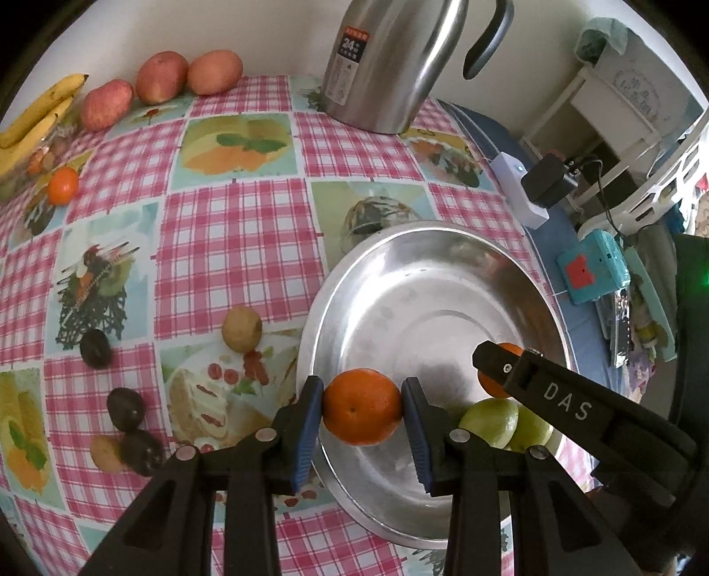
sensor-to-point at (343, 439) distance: 4.3 in
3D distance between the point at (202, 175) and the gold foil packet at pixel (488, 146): no gold foil packet in view
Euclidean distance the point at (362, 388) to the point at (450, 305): 5.1 in
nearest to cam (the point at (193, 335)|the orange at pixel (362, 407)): the orange at pixel (362, 407)
